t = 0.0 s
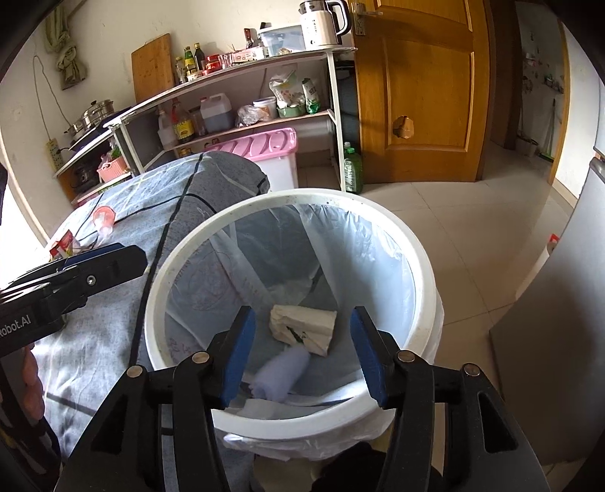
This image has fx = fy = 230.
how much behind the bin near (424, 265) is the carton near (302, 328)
Something like 0.121 m.

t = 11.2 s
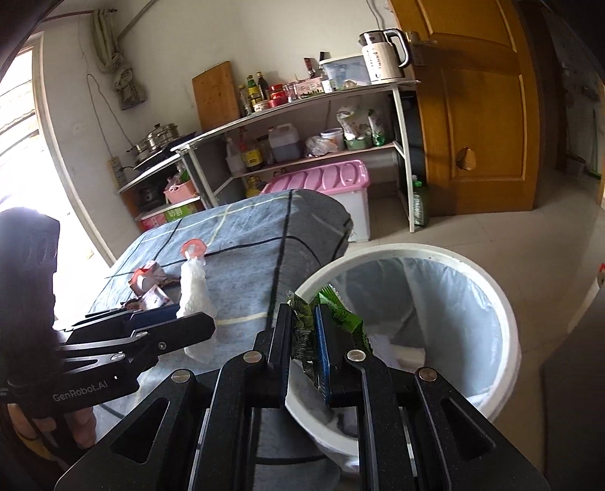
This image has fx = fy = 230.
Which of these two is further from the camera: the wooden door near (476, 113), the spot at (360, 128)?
The spot at (360, 128) is farther.

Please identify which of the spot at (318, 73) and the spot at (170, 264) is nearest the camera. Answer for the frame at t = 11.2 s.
It looks like the spot at (170, 264) is nearer.

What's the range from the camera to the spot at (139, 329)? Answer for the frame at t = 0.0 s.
Somewhere near 0.162 m.

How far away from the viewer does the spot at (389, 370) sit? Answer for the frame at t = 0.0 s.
I'd say 0.070 m.

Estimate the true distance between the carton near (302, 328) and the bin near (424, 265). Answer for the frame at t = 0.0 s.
It's about 0.173 m.

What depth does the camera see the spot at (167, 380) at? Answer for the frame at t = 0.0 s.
It's 0.066 m away.

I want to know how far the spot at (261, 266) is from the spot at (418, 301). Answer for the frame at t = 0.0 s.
0.213 m or so.

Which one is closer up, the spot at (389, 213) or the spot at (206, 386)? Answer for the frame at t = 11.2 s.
The spot at (206, 386) is nearer the lens.

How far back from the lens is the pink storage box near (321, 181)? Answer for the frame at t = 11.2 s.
About 1.080 m.

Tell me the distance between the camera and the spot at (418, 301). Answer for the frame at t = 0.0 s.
Maybe 0.143 m.

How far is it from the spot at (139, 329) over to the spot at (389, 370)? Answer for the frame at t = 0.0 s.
About 0.197 m apart.

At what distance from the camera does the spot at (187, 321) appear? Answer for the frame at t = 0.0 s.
Approximately 0.202 m.

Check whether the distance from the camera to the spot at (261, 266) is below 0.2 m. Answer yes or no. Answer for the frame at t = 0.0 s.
no

